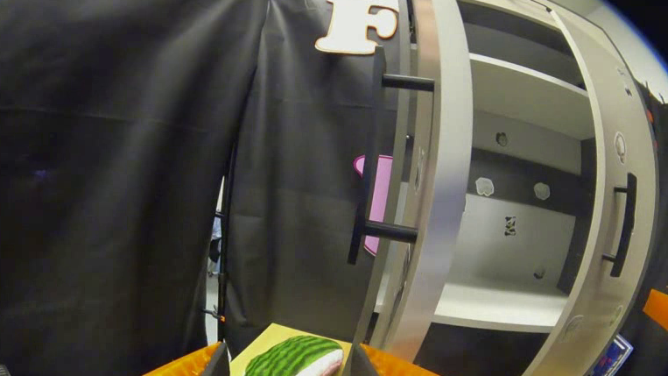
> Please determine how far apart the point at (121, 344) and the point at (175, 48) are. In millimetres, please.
around 743 mm
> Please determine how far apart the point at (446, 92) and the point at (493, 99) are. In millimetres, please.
around 510 mm
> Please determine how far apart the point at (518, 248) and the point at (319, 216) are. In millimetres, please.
around 516 mm
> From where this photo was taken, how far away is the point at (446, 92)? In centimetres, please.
around 10.8 cm
